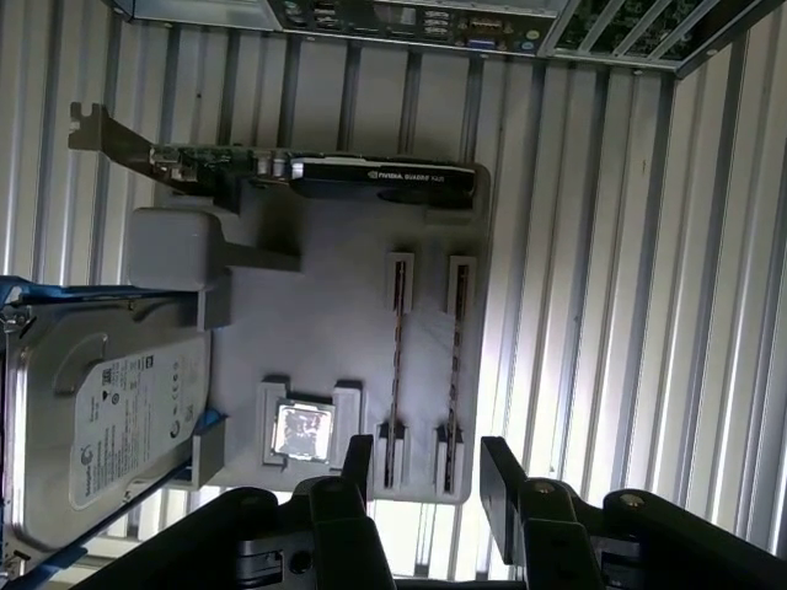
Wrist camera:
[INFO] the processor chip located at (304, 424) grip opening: 1.3 in
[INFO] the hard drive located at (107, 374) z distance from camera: 8.3 in
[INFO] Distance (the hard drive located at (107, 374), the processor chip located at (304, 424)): 4.8 in
